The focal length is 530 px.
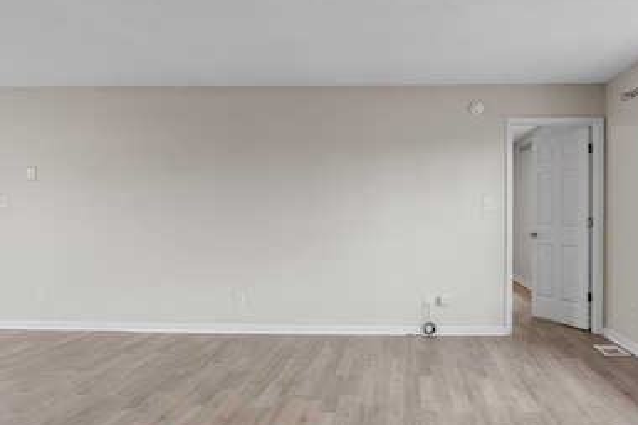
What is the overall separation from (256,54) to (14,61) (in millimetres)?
2027

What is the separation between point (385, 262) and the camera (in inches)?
200

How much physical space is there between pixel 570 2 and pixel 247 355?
11.3 ft

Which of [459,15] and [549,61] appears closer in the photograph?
[459,15]

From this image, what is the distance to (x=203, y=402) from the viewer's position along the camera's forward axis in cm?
330

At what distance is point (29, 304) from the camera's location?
565 cm

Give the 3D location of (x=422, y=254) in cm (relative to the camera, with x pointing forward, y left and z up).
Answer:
(502, -100, -40)

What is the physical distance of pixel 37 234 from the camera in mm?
5673

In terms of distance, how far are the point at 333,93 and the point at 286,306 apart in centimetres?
210

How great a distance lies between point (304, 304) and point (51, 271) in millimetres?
2527

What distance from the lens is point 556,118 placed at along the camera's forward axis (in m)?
4.93

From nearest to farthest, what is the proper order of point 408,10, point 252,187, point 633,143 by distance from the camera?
point 408,10 < point 633,143 < point 252,187

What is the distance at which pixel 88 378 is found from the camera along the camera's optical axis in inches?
153

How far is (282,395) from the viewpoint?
3367 mm

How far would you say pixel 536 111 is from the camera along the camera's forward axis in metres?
4.94

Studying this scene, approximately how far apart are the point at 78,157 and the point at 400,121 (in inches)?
125

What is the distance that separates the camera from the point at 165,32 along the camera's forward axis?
392cm

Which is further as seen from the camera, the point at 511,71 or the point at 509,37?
the point at 511,71

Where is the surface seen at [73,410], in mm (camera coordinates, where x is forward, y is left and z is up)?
(3238, 1396, -1149)

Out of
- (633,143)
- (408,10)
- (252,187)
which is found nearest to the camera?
(408,10)

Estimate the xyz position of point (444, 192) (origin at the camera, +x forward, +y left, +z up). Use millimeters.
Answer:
(5000, -1206, 191)

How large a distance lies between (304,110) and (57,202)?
8.51ft
